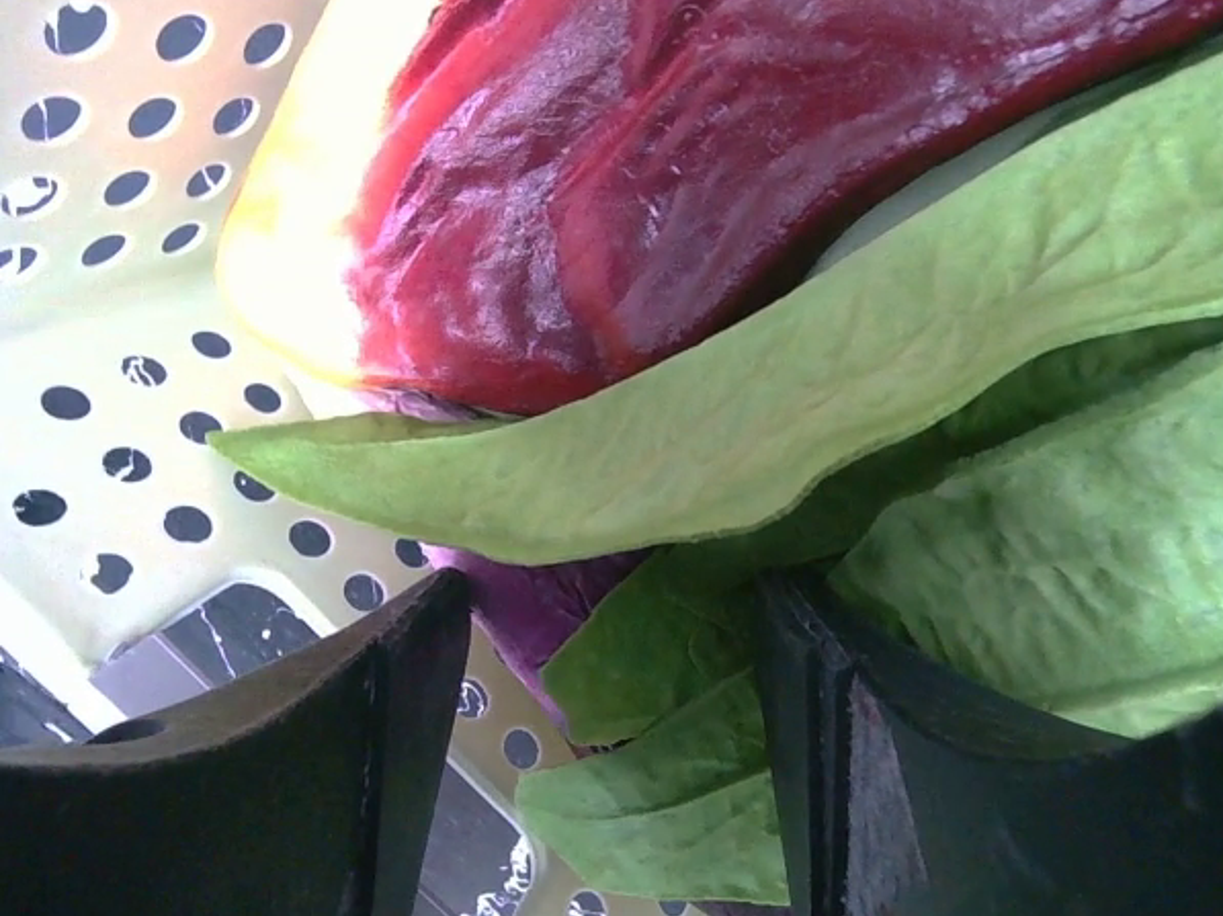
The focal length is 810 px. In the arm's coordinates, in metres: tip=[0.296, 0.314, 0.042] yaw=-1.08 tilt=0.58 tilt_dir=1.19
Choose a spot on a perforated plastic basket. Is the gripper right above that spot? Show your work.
Perforated plastic basket: at (138, 93)
Spot straight below the gripper: (613, 579)
Gap right in the image ≈ -0.122 m
Gap up in the image ≈ 0.081 m
Image right, in the arm's axes = (cos(yaw), sin(yaw)) = (cos(-1.08), sin(-1.08)) = (0.471, -0.882)
Image up, in the arm's axes = (-sin(yaw), cos(yaw)) = (0.882, 0.471)
Move = gap right × image right + gap up × image up = -0.122 × (0.471, -0.882) + 0.081 × (0.882, 0.471) = (0.014, 0.146) m
Target = tip + move = (0.296, 0.314) + (0.014, 0.146) = (0.310, 0.460) m
Length of the move = √(0.014² + 0.146²) = 0.147 m
Lined up (within 0.02 m)? 0.147 ≥ 0.02, so no
